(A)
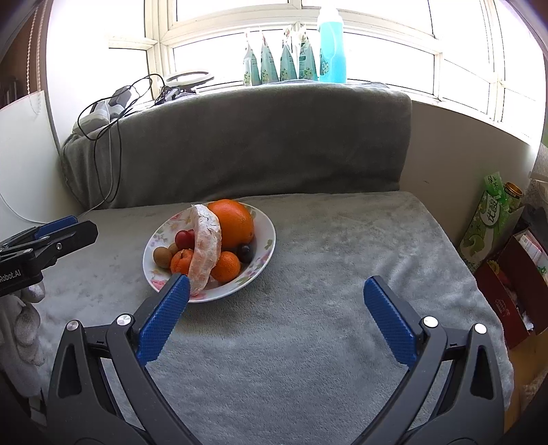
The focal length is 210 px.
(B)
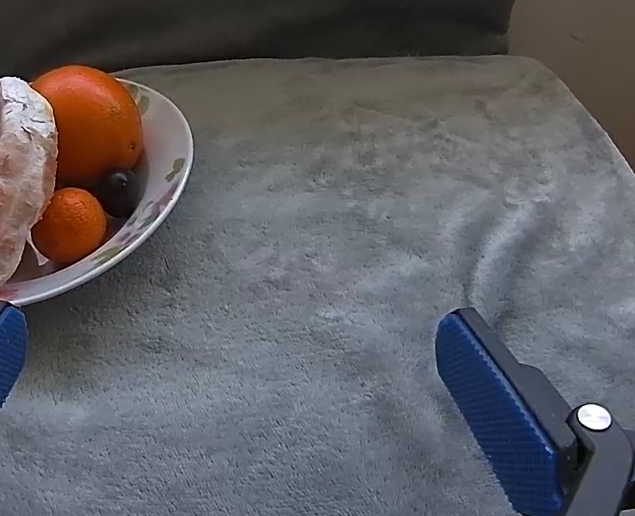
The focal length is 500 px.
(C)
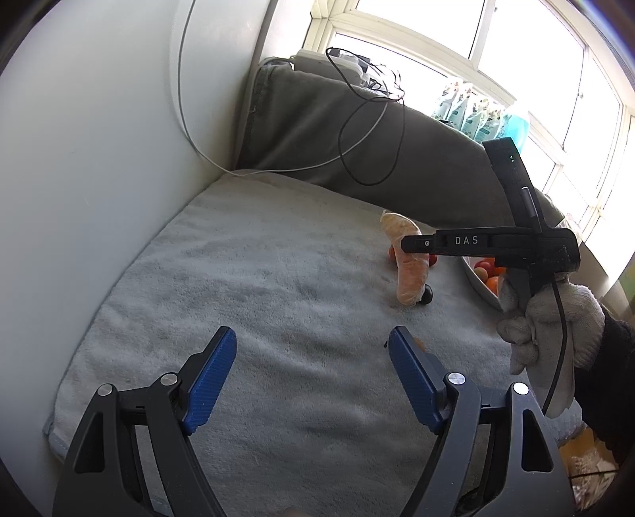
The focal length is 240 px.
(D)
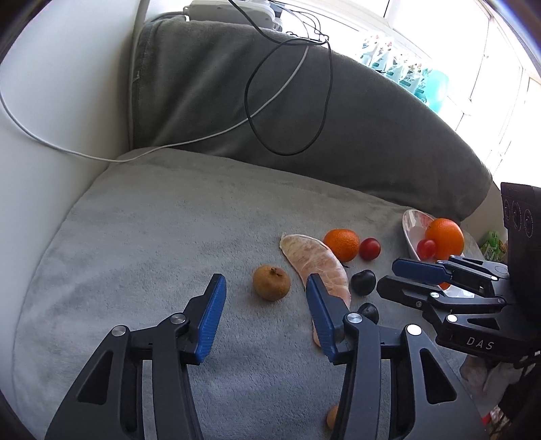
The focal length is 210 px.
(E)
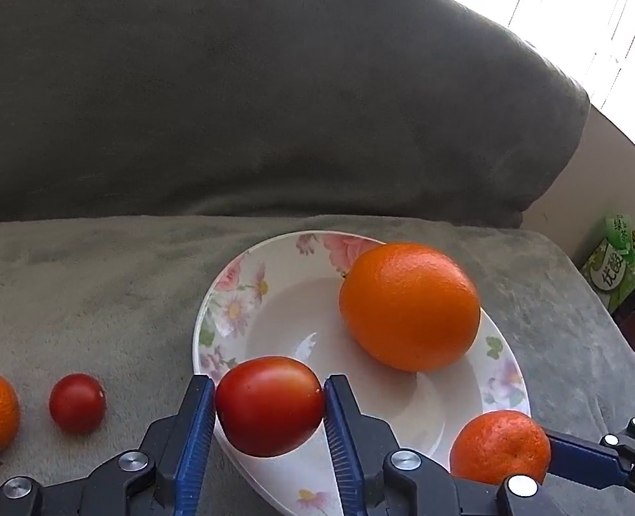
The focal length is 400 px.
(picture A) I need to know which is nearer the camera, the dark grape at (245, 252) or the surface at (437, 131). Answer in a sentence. The dark grape at (245, 252) is the nearer one.
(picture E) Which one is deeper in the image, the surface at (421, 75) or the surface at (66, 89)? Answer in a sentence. The more distant is the surface at (421, 75).
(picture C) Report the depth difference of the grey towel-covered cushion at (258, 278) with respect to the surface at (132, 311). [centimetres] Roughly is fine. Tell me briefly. Roughly 7 cm farther from the camera.
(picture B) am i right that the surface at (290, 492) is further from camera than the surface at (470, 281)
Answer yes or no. no
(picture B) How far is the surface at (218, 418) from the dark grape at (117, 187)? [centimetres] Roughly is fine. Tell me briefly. Best guess: 12 cm.
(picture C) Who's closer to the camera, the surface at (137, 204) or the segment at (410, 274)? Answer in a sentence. That would be the surface at (137, 204).
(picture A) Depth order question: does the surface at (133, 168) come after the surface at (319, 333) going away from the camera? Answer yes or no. yes
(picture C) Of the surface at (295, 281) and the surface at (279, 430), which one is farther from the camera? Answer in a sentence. That's the surface at (295, 281).
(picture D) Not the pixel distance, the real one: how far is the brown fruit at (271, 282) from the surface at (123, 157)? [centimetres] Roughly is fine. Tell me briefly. 26 cm
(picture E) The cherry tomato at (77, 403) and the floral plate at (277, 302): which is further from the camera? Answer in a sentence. The floral plate, it's more distant.
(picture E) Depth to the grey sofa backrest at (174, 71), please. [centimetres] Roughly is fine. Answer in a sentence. It's 21 cm away.
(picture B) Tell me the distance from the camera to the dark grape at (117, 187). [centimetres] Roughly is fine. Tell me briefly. 22 cm.
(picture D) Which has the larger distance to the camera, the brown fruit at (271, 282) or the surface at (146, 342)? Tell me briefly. Farther: the brown fruit at (271, 282)
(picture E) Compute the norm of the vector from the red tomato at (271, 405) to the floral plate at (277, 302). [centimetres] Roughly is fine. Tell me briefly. Roughly 10 cm.
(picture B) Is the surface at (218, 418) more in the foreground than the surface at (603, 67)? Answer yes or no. yes
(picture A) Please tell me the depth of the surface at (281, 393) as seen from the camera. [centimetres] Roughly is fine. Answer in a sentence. Its depth is about 13 cm.
